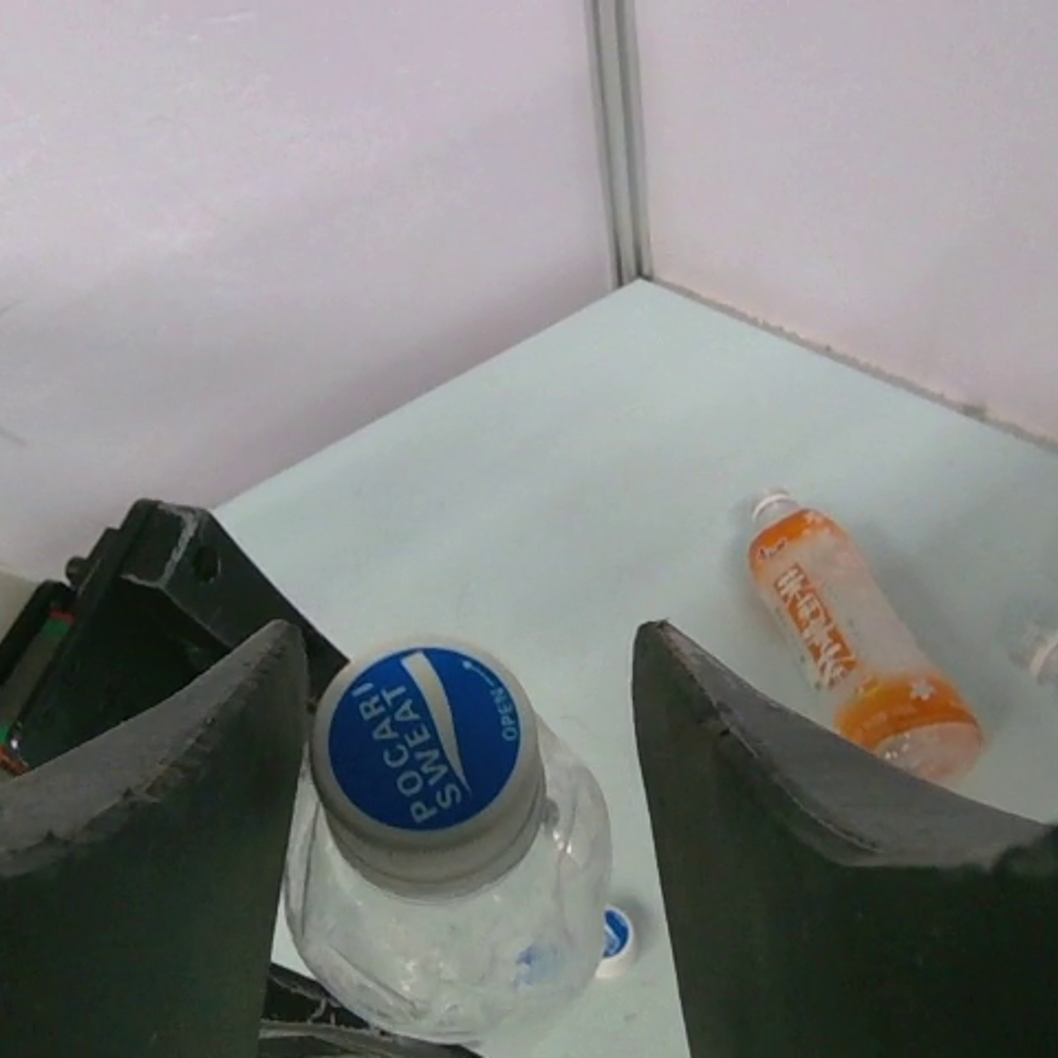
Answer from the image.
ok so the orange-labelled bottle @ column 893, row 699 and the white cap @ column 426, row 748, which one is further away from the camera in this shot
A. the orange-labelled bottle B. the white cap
A
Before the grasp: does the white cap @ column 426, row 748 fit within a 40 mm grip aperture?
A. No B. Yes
B
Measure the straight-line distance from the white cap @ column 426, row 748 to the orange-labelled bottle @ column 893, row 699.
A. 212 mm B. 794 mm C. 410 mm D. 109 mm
C
